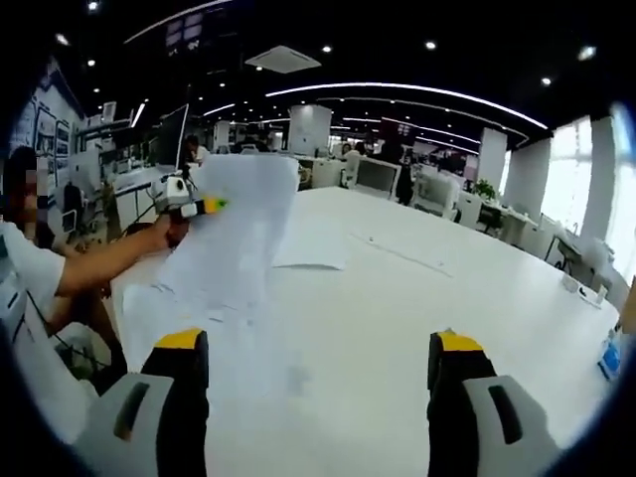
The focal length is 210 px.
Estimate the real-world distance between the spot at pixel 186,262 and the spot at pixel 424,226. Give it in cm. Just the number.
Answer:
80.5
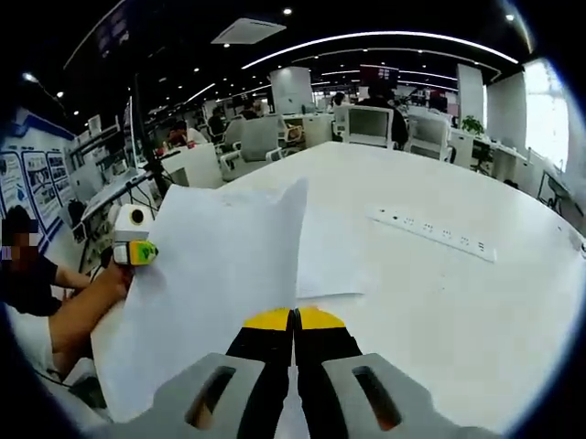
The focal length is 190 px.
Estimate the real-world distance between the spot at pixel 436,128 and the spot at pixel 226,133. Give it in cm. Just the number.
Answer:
288.6
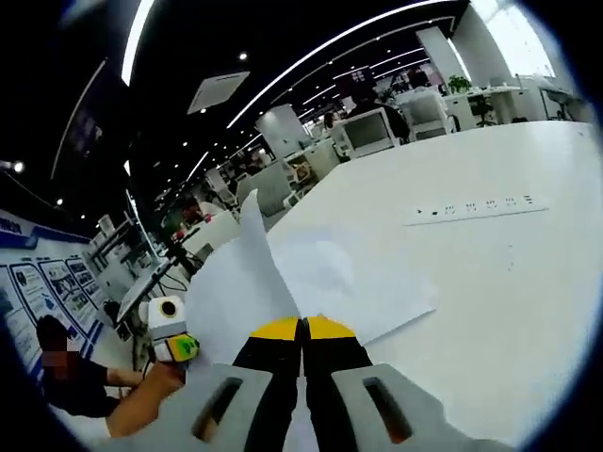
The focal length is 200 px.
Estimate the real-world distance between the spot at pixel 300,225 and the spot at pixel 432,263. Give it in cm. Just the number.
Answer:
39.7
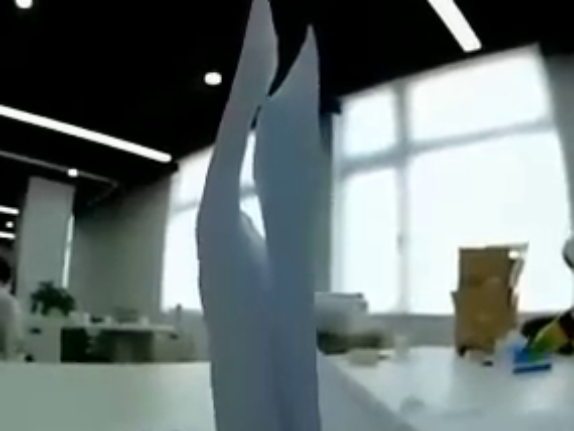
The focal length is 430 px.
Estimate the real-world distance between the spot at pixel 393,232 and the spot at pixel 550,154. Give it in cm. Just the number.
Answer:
121.7
